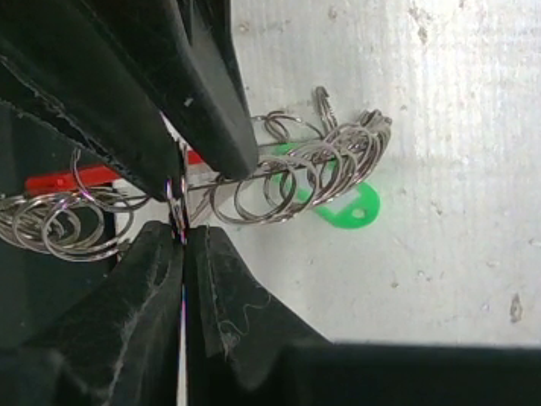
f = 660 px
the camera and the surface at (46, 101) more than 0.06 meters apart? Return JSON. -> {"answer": true}
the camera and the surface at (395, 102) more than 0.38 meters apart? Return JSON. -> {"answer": false}
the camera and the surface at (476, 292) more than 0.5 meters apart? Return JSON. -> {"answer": false}
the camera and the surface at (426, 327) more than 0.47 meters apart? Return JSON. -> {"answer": false}
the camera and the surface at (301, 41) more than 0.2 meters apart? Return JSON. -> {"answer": true}
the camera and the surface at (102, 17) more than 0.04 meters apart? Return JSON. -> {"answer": true}
